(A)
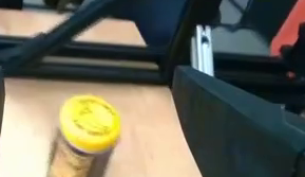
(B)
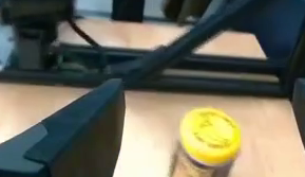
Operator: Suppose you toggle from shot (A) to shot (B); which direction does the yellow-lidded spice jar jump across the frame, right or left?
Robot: Right.
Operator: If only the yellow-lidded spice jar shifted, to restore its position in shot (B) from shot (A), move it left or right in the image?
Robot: Right.
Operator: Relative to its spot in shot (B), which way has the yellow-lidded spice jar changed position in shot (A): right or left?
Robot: Left.
